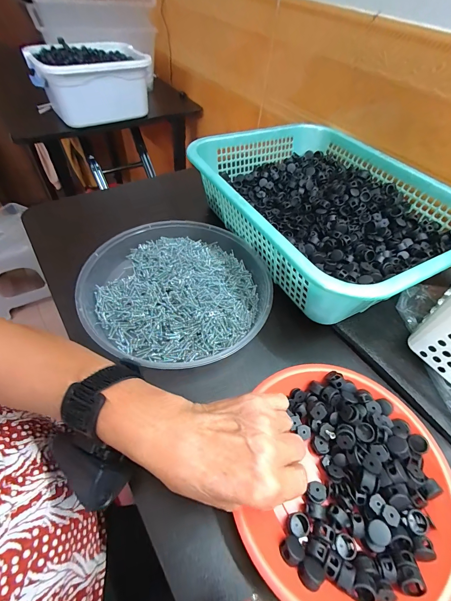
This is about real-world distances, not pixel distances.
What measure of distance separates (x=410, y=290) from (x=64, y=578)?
499 mm

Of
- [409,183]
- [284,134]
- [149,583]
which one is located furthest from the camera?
[284,134]

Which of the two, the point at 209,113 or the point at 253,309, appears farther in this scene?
the point at 209,113

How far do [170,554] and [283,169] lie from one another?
560mm

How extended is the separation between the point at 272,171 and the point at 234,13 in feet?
1.55

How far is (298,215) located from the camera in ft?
1.53

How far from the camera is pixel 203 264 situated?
37.9cm

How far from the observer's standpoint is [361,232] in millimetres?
429

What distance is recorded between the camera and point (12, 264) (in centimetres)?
105.0

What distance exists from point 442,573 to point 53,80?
94.7 cm

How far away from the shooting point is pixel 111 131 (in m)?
0.76

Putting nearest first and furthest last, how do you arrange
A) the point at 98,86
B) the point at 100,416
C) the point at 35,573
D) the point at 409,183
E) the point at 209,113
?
the point at 100,416
the point at 35,573
the point at 409,183
the point at 98,86
the point at 209,113

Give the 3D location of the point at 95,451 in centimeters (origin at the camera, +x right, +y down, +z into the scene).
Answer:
(-10.1, 11.7, 22.0)

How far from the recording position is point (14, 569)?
23.4 centimetres

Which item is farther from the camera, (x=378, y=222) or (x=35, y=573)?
(x=378, y=222)

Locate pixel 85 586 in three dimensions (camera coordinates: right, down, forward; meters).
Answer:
(-0.142, 0.290, 0.287)

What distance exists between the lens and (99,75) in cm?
63.1

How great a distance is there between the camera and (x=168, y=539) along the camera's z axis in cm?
23.3

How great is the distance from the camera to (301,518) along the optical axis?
0.783 feet

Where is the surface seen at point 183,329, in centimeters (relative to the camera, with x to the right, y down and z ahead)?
(-5.0, 3.5, 34.0)

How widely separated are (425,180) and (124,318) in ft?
1.54

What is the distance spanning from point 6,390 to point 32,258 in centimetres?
101.1

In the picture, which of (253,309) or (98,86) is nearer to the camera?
(253,309)
